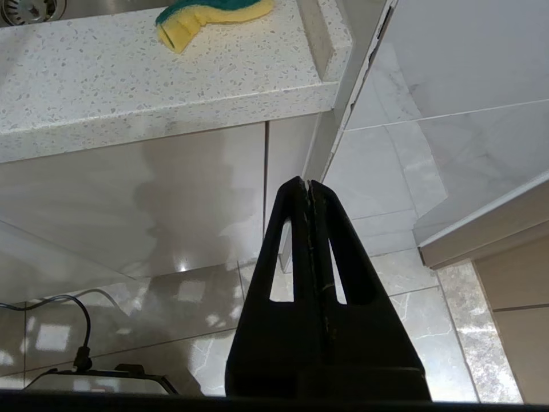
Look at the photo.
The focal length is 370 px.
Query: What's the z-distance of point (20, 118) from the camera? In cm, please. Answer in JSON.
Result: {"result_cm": 25.6}
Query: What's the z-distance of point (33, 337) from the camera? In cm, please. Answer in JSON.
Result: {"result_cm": 85.0}
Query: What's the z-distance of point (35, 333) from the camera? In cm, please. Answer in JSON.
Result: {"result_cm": 85.3}
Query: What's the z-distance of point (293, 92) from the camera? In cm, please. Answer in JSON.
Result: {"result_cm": 26.7}
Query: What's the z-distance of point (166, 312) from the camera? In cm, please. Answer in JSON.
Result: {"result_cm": 87.3}
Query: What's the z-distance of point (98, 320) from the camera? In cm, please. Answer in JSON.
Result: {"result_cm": 86.4}
